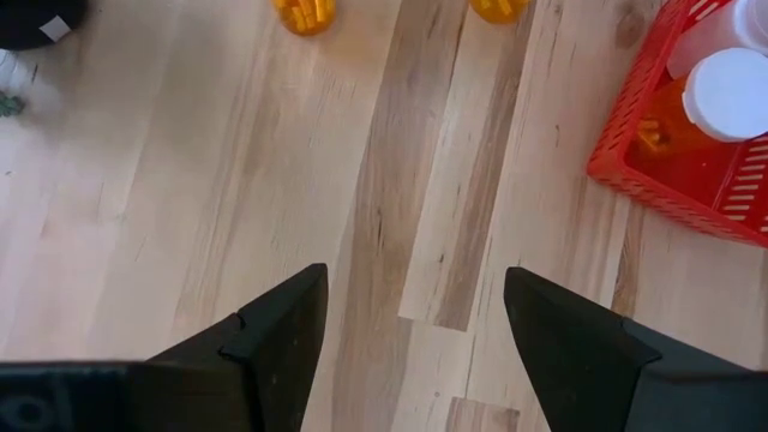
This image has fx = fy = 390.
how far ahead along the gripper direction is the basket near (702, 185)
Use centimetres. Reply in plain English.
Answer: 14.6cm from the fingertips.
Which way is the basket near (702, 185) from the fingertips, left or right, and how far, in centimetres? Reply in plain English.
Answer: About 19.4cm right.
